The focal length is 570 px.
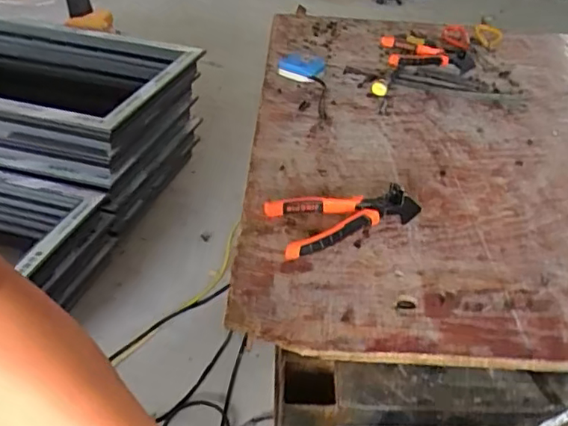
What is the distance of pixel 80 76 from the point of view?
71.37 inches

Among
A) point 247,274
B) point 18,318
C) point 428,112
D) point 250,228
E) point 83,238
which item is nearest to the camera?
point 18,318

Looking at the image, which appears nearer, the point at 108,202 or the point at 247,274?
the point at 247,274

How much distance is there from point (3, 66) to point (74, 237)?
838 mm

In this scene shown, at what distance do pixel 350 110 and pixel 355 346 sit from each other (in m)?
0.465

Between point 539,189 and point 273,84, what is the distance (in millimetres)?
454

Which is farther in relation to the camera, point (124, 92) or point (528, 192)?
point (124, 92)

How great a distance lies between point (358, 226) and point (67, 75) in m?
1.501

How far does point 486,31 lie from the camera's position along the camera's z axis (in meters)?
1.135

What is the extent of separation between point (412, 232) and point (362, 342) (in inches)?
7.02

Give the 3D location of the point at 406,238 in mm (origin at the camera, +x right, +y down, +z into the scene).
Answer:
(139, 28, 639)

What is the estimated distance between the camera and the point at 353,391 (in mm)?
500

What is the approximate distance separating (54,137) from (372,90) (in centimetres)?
83.3

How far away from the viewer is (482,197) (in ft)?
2.330

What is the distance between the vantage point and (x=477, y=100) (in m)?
0.931

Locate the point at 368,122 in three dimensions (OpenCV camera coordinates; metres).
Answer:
(0.128, -0.136, 0.852)

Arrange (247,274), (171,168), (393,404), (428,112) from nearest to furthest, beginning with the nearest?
(393,404), (247,274), (428,112), (171,168)

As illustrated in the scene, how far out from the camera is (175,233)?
5.931ft

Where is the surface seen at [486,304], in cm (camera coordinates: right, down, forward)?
(20.1, 9.0, 55.7)

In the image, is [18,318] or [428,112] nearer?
[18,318]

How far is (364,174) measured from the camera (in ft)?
2.432

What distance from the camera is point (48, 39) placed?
180.2 centimetres

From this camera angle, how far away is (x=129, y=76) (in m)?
1.761
